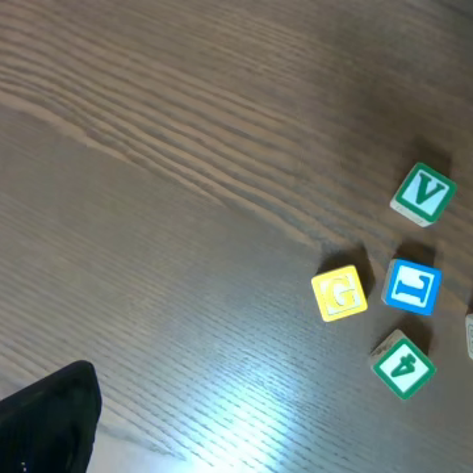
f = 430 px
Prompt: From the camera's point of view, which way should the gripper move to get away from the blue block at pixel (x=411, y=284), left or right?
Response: left

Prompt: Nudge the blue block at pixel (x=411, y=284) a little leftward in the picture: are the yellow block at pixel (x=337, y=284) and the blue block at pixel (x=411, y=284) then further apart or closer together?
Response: closer together

